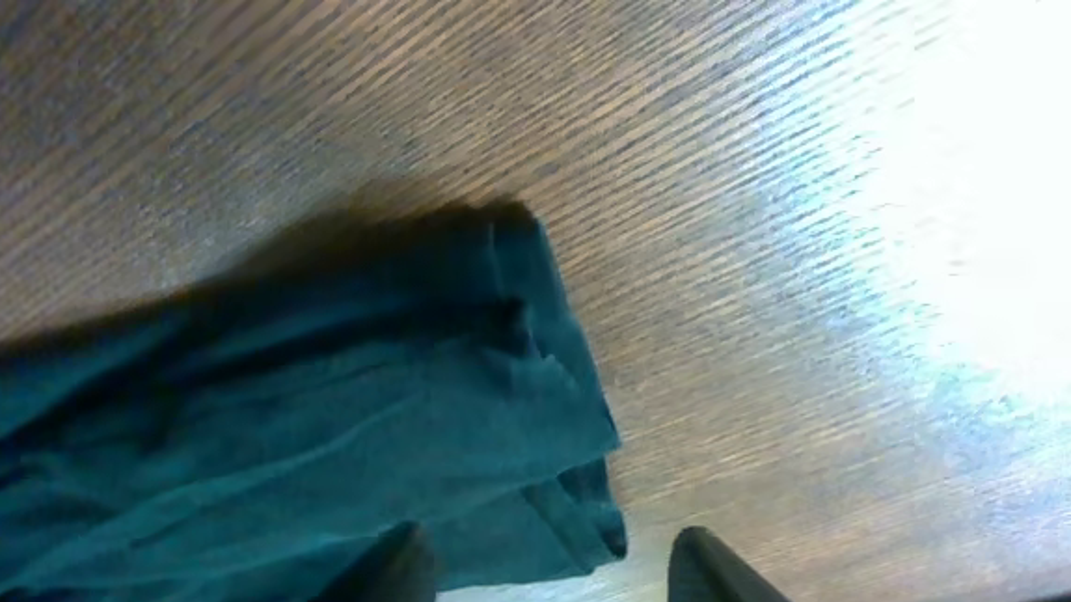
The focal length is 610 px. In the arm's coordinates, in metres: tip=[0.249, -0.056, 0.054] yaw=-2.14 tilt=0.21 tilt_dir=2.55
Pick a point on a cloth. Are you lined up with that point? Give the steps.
Cloth: pixel (203, 440)
Going straight down, the gripper lands at: (553, 335)
Gap right in the image ≈ -0.087 m
Gap up in the image ≈ -0.026 m
Image right, in the arm's axes = (cos(yaw), sin(yaw)) = (cos(-2.14), sin(-2.14)) = (-0.539, -0.842)
Image up, in the arm's axes = (-sin(yaw), cos(yaw)) = (0.842, -0.539)
Move = gap right × image right + gap up × image up = -0.087 × (-0.539, -0.842) + (-0.026) × (0.842, -0.539) = (0.025, 0.087) m
Goal = tip + move = (0.249, -0.056) + (0.025, 0.087) = (0.274, 0.031) m
Distance to move = √(0.025² + 0.087²) = 0.091 m
Lined up (within 0.02 m)? 0.091 ≥ 0.02, so no
